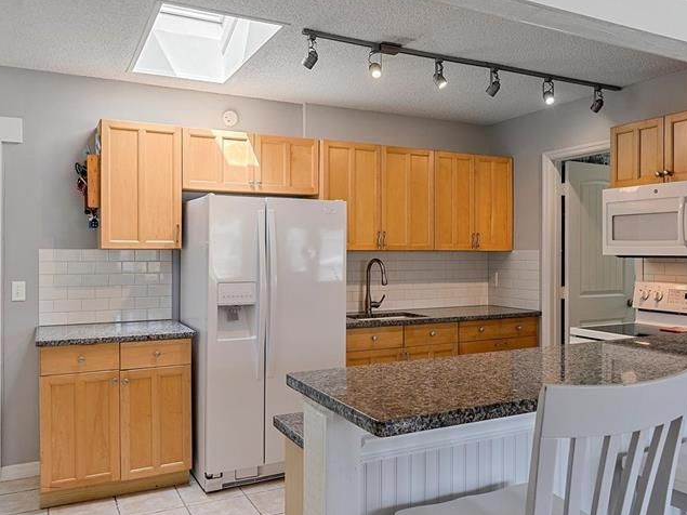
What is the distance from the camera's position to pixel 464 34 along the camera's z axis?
304cm

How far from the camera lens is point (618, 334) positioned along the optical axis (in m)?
3.56

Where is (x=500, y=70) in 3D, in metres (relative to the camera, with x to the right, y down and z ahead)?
(0.94, -1.11, 3.60)

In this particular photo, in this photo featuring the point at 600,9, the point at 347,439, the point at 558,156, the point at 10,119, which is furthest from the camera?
the point at 558,156

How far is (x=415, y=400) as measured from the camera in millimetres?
1315

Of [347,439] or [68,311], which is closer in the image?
[347,439]

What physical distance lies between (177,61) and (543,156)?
272 cm

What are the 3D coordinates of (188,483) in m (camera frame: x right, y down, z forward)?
(-0.91, 1.34, 3.71)

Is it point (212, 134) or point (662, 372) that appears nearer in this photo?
point (662, 372)

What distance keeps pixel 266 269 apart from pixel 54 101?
1.69 m

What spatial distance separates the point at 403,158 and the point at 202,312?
1.95 m

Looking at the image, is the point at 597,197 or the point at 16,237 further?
the point at 597,197

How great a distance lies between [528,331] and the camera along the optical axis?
15.2 ft

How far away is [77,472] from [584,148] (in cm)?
382

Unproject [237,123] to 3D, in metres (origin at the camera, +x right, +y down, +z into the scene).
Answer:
(-0.73, -0.93, 4.30)

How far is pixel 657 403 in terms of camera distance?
3.48 feet

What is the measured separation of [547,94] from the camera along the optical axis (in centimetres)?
365

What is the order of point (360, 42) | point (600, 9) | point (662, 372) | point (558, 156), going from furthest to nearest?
point (558, 156), point (360, 42), point (600, 9), point (662, 372)

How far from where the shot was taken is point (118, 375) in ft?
11.5

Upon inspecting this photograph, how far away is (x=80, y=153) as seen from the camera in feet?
12.9

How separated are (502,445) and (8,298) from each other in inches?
128

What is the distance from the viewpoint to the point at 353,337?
413 centimetres

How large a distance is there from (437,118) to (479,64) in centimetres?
149
